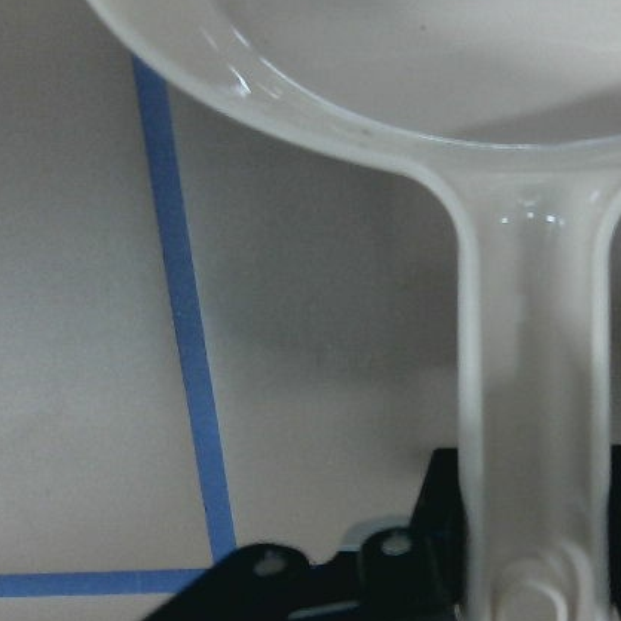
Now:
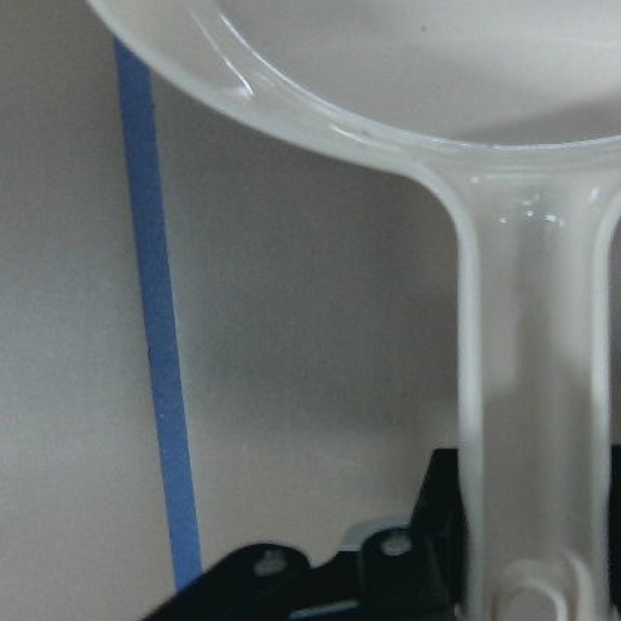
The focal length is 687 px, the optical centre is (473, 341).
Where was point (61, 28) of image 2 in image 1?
out of view
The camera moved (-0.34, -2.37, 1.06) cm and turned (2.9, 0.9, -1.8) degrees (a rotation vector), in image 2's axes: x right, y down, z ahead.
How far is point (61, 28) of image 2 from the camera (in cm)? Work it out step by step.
Match in image 1: out of view, so can't triangulate
Depth by eye ≈ 21.4 cm
